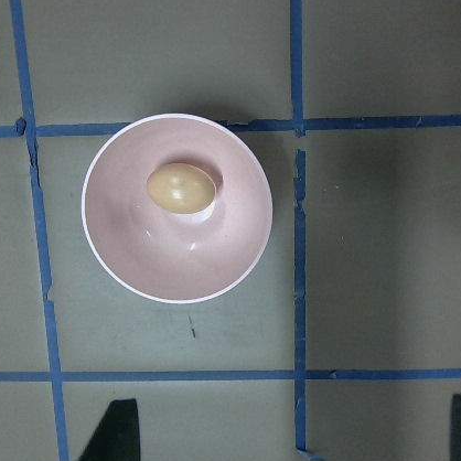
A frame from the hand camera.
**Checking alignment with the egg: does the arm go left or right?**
left

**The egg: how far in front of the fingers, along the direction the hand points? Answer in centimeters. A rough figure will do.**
27

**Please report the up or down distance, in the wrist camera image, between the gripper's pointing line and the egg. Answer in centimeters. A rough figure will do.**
up 6

